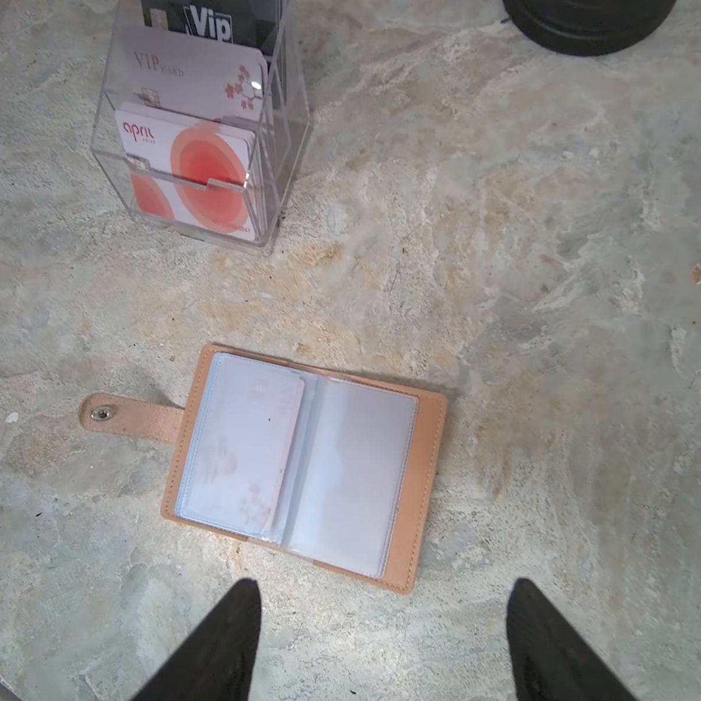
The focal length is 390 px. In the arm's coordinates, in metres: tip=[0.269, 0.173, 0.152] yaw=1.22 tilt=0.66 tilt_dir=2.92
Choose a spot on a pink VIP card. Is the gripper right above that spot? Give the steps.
Pink VIP card: pixel (191, 76)
Going straight down, the gripper lands at: (403, 516)
Error right in the picture ≈ -0.118 m
Error up in the picture ≈ 0.227 m
Picture right, in the arm's axes = (cos(yaw), sin(yaw)) = (cos(1.22), sin(1.22)) = (0.344, 0.939)
Picture up, in the arm's axes = (-sin(yaw), cos(yaw)) = (-0.939, 0.344)
Move = error right · picture right + error up · picture up = -0.118 · (0.344, 0.939) + 0.227 · (-0.939, 0.344) = (-0.254, -0.033) m
Goal = tip + move = (0.269, 0.173) + (-0.254, -0.033) = (0.015, 0.140) m
Length of the move = √((-0.254)² + (-0.033)²) = 0.256 m
Lined up (within 0.02 m)? 0.256 ≥ 0.02, so no
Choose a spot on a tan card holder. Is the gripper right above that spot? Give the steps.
Tan card holder: pixel (308, 448)
Going straight down, the gripper lands at: (403, 516)
Error right in the picture ≈ -0.059 m
Error up in the picture ≈ 0.034 m
Picture right, in the arm's axes = (cos(yaw), sin(yaw)) = (cos(1.22), sin(1.22)) = (0.344, 0.939)
Picture up, in the arm's axes = (-sin(yaw), cos(yaw)) = (-0.939, 0.344)
Move = error right · picture right + error up · picture up = -0.059 · (0.344, 0.939) + 0.034 · (-0.939, 0.344) = (-0.052, -0.044) m
Goal = tip + move = (0.269, 0.173) + (-0.052, -0.044) = (0.217, 0.129) m
Length of the move = √((-0.052)² + (-0.044)²) = 0.068 m
Lined up (within 0.02 m)? 0.068 ≥ 0.02, so no
